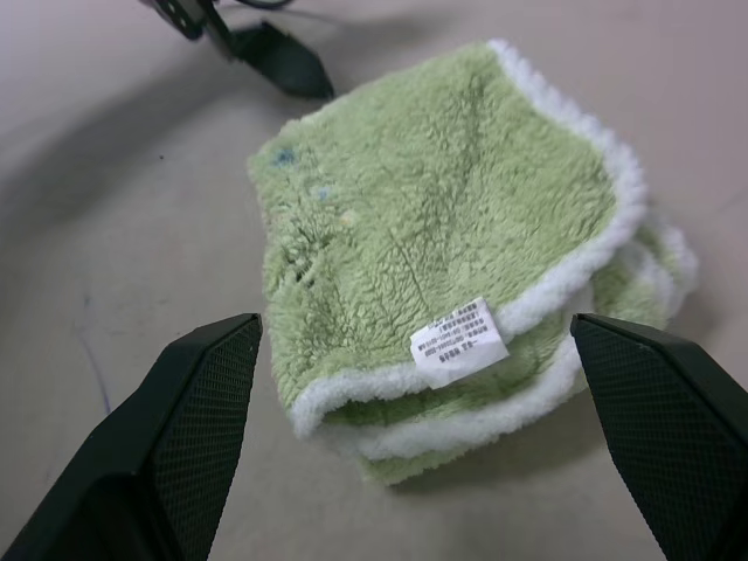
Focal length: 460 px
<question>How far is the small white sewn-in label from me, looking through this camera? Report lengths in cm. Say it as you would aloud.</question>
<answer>twelve centimetres</answer>
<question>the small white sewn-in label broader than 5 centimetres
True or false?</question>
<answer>false</answer>
